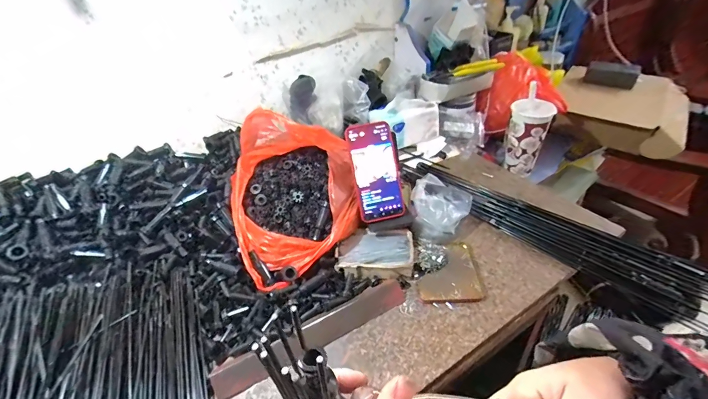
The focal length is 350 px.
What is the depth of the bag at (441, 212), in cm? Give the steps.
Edges: (448, 185), (420, 237)
True size across the view ≈ 10.9 cm
Size in pixels = sqrt((448 - 420)^2 + (237 - 185)^2) = 59 px
Depth = focal length * true size / size in pixels = 350 * 10.9 / 59 = 64.7 cm
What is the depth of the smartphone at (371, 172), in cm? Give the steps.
Edges: (367, 123), (386, 219)
True size across the view ≈ 16.9 cm
Size in pixels = sqrt((386 - 367)^2 + (219 - 123)^2) = 98 px
Depth = focal length * true size / size in pixels = 350 * 16.9 / 98 = 60.4 cm
